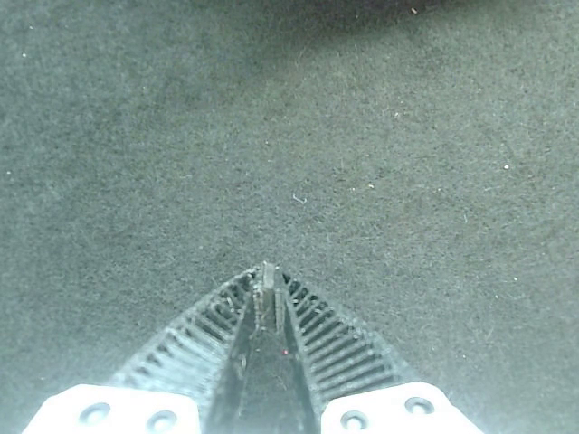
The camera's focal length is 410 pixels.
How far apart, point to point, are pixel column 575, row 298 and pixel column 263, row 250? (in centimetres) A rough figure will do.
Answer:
Best guess: 11 centimetres.
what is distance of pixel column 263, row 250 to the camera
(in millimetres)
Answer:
Its depth is about 149 millimetres.
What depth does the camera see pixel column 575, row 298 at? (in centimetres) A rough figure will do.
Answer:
Roughly 14 centimetres.
